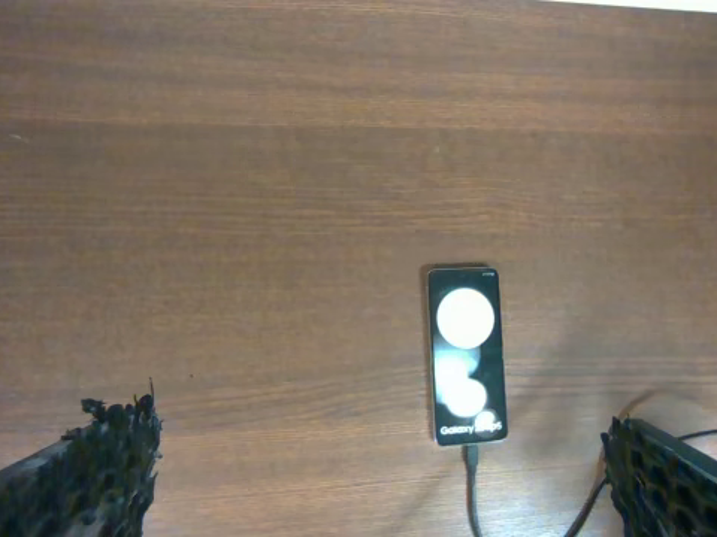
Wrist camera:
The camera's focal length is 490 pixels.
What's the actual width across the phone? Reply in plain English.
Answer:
It measures about 70 millimeters.
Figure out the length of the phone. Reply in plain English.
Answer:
That's around 165 millimeters.
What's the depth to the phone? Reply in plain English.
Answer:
Estimated at 461 millimeters.
